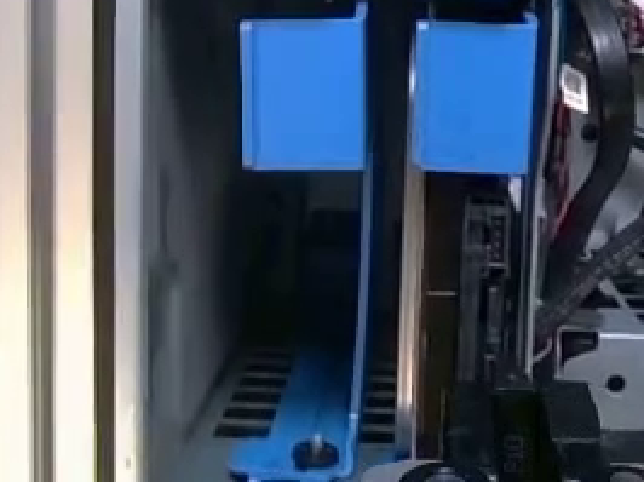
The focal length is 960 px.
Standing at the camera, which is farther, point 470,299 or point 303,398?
point 303,398

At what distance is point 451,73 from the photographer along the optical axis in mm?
160

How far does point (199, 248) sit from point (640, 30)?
0.151m

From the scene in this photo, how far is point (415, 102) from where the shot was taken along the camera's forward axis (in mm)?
163

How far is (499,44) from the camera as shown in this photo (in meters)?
0.158

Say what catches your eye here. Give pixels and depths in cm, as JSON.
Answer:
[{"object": "disk", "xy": [473, 98], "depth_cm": 16.1}]

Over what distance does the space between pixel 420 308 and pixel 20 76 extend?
0.203 meters

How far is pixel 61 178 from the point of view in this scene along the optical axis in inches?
13.17

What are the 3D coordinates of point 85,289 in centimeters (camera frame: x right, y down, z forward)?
(-7.9, 1.5, 34.3)

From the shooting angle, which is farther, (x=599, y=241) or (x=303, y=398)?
(x=599, y=241)

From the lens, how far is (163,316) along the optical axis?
195 millimetres

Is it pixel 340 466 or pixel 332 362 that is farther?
pixel 332 362

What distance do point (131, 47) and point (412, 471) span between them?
3.06 inches

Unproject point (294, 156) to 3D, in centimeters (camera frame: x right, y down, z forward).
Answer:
(-0.5, -1.5, 16.6)

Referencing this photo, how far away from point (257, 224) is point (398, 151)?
0.332ft

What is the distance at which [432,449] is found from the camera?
0.601 ft

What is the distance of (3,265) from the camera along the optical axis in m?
0.343

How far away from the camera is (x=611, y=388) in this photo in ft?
0.756
